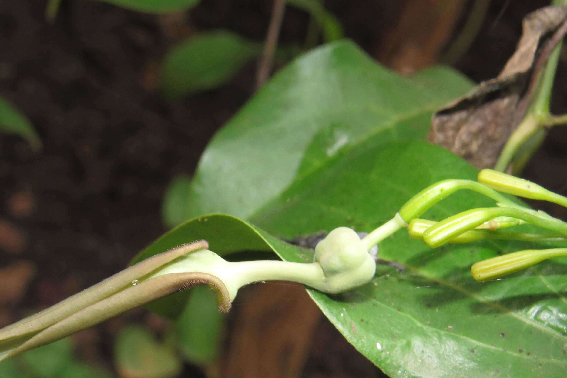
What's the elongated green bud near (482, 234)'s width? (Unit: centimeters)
0.2
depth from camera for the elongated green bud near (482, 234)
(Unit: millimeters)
66
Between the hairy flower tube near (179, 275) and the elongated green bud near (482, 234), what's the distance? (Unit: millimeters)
31
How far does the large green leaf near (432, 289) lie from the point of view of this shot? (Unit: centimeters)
7.0
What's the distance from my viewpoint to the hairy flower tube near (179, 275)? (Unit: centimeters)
6.2
